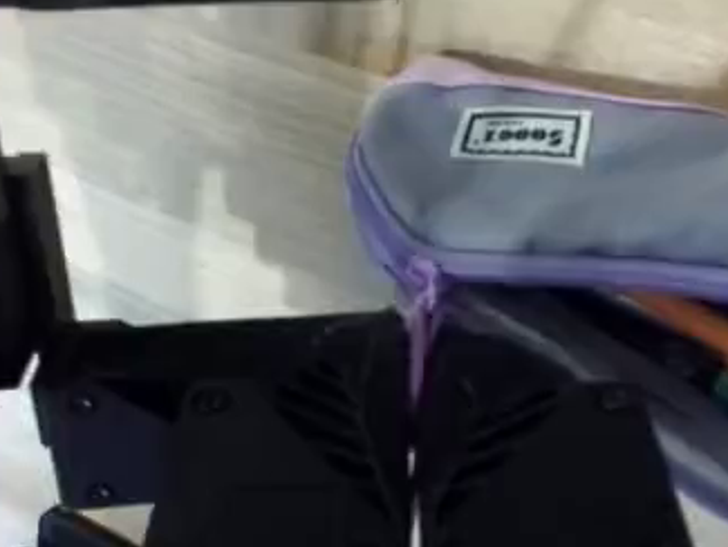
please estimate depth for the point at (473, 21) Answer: about 29.8cm
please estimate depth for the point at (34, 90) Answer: about 39.8cm
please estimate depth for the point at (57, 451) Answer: about 22.8cm
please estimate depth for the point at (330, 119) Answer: about 33.4cm
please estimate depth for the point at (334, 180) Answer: about 34.1cm
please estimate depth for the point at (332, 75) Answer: about 32.8cm
